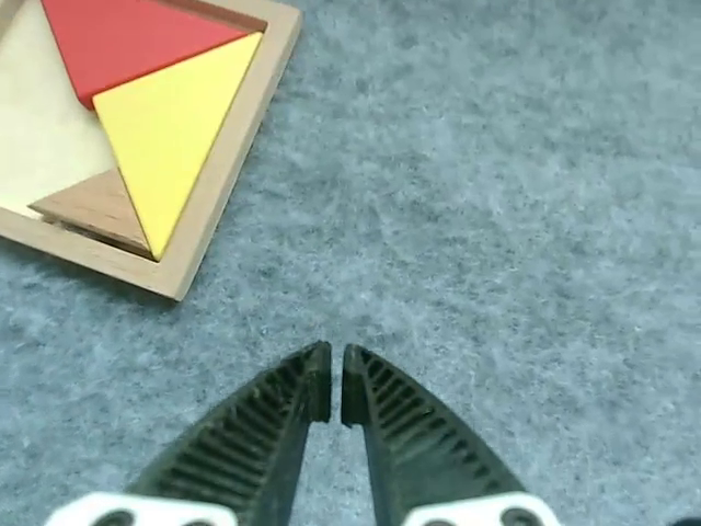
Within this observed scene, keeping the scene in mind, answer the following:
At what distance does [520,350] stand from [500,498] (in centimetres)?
9.9

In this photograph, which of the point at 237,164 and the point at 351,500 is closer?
the point at 351,500

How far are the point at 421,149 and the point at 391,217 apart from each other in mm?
29

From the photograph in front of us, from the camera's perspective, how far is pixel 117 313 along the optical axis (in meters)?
0.174

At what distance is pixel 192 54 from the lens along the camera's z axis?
0.607 feet

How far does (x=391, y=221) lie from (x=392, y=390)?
0.086 meters

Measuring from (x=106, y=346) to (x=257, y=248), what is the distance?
6.1 centimetres

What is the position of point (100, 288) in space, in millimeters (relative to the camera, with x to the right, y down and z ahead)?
(-93, 9, 175)

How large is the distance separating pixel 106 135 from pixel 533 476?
0.634 feet

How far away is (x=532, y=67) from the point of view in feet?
0.638

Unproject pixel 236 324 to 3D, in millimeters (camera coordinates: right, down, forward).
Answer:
(-44, 21, 173)

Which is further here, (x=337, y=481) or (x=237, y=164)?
(x=237, y=164)

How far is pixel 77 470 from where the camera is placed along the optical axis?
6.39 inches

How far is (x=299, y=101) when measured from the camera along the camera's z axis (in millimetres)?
192

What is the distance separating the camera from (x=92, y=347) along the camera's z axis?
17.1cm

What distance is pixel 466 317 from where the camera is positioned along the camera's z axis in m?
0.174

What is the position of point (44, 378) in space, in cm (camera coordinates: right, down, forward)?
(-10.9, 3.9, 16.9)

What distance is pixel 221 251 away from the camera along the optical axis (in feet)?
0.588

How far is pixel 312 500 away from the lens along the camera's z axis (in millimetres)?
158

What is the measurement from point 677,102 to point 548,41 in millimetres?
55
